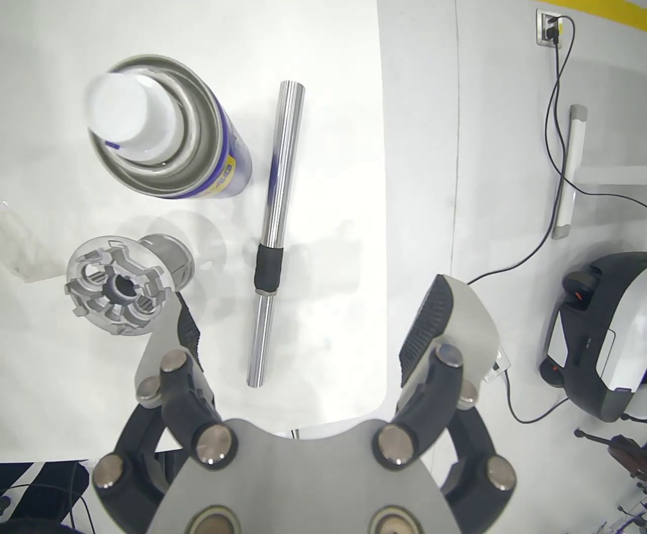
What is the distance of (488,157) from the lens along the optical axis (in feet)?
2.735

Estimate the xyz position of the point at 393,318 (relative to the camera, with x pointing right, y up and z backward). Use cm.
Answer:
(29.2, -19.4, -94.0)

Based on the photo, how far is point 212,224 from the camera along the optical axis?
18.0 cm

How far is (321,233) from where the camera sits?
194 mm

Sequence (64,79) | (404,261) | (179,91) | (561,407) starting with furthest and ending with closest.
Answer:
(561,407) > (404,261) > (64,79) > (179,91)

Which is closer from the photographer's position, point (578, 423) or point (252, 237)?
point (252, 237)

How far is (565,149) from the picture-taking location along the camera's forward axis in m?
0.867

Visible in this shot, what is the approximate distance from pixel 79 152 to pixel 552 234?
137.5 cm

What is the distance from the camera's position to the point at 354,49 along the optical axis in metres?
0.158

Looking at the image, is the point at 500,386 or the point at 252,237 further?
the point at 500,386

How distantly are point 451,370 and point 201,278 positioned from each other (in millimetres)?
178

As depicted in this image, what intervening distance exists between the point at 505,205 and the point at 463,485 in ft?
3.633

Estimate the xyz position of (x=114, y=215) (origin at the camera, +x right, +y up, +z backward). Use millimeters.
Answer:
(-144, 38, -169)

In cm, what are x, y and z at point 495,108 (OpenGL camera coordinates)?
(61.8, 55.9, -79.1)

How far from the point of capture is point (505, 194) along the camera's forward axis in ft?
2.885

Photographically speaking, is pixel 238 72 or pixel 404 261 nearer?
pixel 238 72

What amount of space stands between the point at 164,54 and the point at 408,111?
2.679 feet

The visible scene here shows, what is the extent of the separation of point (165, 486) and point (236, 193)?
148 millimetres

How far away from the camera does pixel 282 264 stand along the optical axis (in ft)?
0.648

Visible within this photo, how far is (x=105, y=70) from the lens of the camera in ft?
0.464

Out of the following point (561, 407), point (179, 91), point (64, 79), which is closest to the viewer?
point (179, 91)

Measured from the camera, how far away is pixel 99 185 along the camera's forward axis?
6.38 inches
